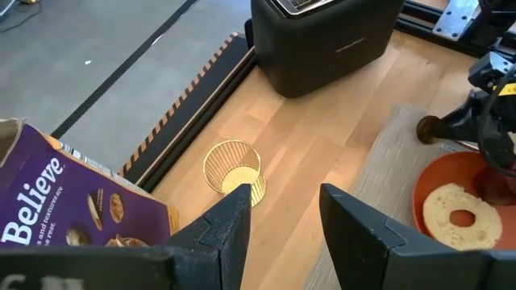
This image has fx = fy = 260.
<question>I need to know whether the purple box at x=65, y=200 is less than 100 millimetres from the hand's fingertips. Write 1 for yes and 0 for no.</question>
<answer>0</answer>
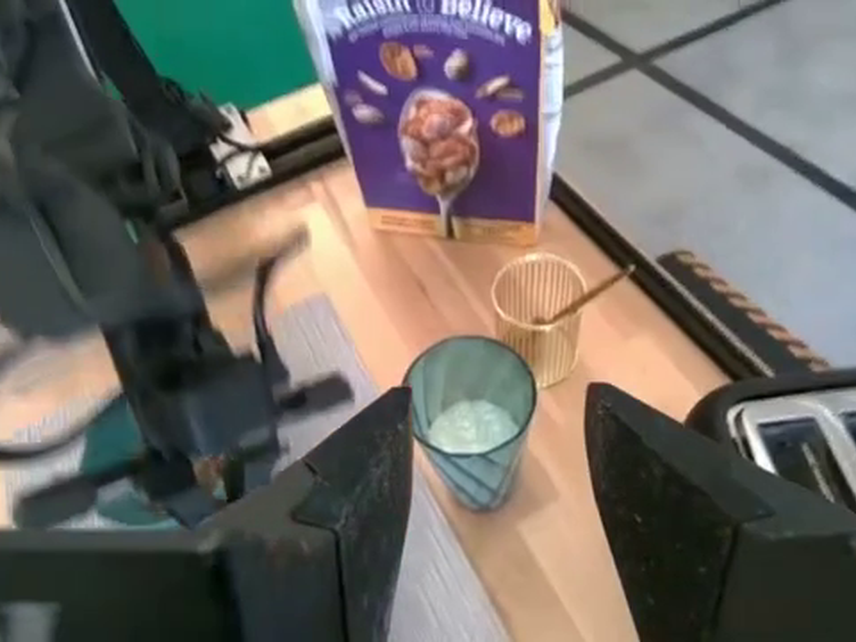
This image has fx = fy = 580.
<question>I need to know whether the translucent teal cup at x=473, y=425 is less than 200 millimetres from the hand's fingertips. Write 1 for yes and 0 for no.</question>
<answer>0</answer>
